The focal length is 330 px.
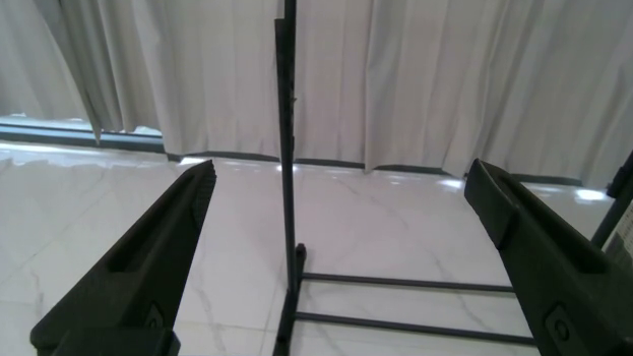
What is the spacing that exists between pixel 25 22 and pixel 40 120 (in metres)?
0.484

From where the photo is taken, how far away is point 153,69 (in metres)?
1.391

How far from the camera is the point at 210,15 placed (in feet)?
4.420

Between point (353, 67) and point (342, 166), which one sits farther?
point (342, 166)

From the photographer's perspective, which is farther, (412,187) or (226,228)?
(412,187)

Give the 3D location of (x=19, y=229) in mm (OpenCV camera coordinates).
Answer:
(-1077, 186, 1171)

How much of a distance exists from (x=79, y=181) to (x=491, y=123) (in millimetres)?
1818

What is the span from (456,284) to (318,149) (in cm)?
87.4

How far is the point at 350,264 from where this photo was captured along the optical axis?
1.088 metres

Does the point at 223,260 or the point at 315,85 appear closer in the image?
the point at 223,260

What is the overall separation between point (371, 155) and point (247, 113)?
2.007ft

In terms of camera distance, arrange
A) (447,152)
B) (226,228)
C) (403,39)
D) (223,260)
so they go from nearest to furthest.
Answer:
(223,260)
(226,228)
(403,39)
(447,152)

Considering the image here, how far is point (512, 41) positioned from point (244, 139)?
1.219 meters

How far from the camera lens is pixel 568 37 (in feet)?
4.167

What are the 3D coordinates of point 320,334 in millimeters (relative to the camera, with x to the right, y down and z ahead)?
(12, 415, 863)

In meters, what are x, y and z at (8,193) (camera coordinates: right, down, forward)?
(-1.277, 0.064, 1.339)

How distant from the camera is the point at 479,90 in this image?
4.543ft

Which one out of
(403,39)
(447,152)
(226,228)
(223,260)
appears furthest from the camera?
(447,152)

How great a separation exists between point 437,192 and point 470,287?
544 millimetres

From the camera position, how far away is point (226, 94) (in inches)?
59.32

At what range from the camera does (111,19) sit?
136.0 cm

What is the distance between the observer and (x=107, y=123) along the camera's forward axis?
1.617 m

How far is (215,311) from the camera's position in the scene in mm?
914
